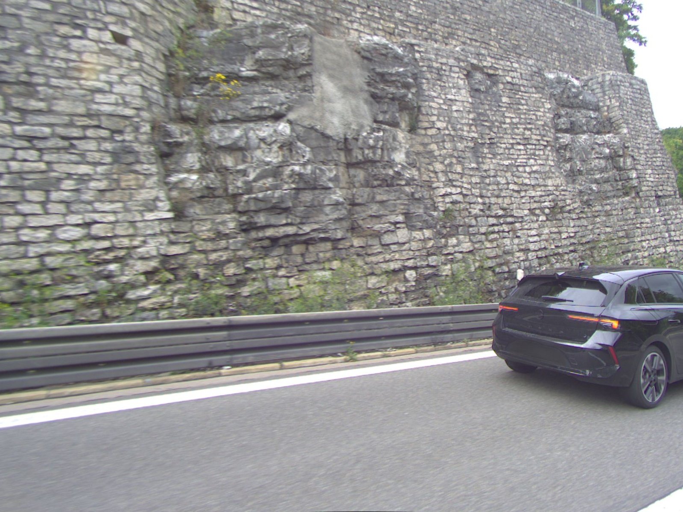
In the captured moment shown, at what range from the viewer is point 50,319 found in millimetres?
5596

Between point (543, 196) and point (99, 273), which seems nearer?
point (99, 273)

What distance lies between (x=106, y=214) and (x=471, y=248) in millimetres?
7209

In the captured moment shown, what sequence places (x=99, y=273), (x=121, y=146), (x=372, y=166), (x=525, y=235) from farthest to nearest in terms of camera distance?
(x=525, y=235) > (x=372, y=166) > (x=121, y=146) > (x=99, y=273)

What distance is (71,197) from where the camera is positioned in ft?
20.1

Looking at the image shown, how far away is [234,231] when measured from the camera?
7.08 m

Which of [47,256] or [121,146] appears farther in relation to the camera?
[121,146]

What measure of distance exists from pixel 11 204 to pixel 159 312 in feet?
7.54

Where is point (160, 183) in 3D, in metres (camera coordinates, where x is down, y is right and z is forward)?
(-1.09, -2.81, 6.74)

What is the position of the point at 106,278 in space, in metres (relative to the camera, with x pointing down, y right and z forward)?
(0.31, -3.28, 6.08)

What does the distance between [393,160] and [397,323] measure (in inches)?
139

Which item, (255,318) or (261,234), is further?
(261,234)

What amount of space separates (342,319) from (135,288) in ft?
10.0

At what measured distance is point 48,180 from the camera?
5.99 meters

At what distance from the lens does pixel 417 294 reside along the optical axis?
8622 millimetres

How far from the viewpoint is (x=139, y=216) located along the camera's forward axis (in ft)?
21.3

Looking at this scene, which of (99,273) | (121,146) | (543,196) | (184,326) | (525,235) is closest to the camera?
(184,326)

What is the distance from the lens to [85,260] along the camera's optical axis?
555 cm

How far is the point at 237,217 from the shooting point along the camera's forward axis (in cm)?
712

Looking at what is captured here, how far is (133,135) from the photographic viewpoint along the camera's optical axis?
670cm

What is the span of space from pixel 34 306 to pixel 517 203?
10144mm

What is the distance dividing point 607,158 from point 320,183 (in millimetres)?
11759

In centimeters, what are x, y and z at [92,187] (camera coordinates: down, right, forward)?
(-94, -357, 629)
